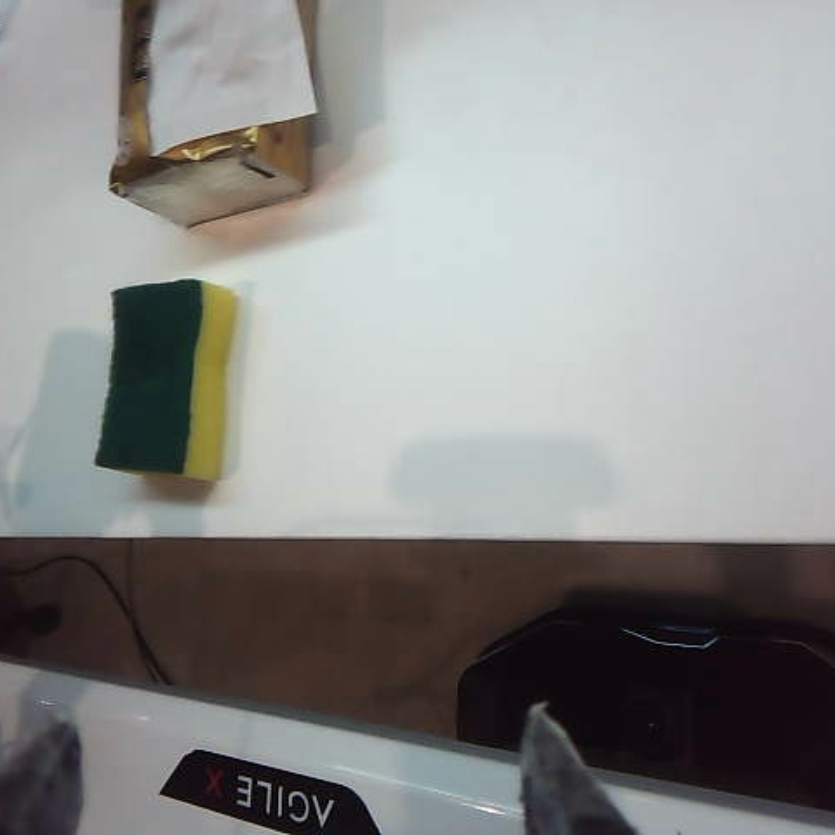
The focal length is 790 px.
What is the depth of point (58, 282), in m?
0.540
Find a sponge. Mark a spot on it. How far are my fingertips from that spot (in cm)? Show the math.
Where the fingertips would meet: pixel (304, 722), depth ≈ 9.6 cm
Sponge: pixel (173, 329), depth ≈ 41.7 cm
Ahead = object depth - fingertip depth = 41.7 - 9.6 = 32.1 cm
Right of the fingertips ≈ -10.0 cm
Down from the fingertips ≈ -8.2 cm
Distance = √(ahead² + right² + down²) = √(32.1² + (-10.0)² + (-8.2)²) = 34.6 cm
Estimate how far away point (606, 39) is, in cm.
31.9
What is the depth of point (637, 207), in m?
0.304
